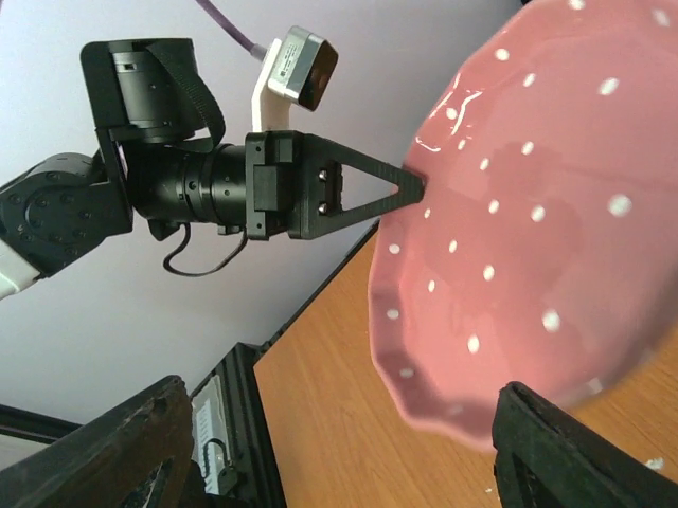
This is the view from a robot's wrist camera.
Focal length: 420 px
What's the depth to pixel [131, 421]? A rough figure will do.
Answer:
69 mm
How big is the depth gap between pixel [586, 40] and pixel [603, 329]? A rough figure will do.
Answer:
47 mm
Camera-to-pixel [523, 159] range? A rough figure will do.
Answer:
190 mm
